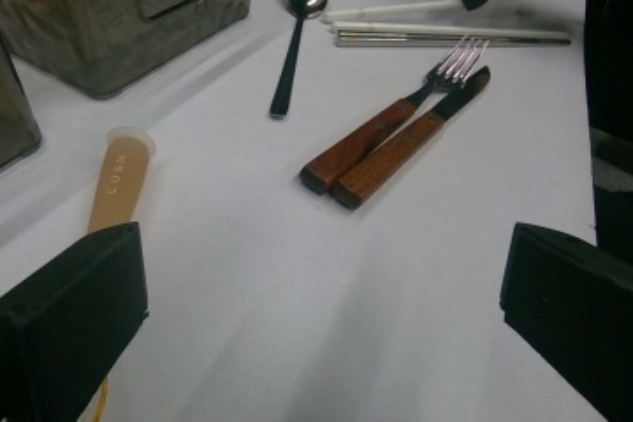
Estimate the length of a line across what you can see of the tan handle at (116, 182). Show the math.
True span ≈ 1.6 cm
Edge pixels: (100, 178), (140, 189)
Span in the image = sqrt((140 - 100)^2 + (189 - 178)^2) = 41 px
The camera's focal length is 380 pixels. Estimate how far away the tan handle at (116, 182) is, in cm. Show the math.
Distance = focal length * true span / span in the image = 380 * 1.6 / 41 = 14.8 cm
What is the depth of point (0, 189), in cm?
16.1
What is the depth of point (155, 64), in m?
0.225
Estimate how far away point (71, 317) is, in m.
0.061
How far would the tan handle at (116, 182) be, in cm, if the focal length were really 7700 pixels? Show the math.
Distance = focal length * true span / span in the image = 7700 * 1.6 / 41 = 300.5 cm
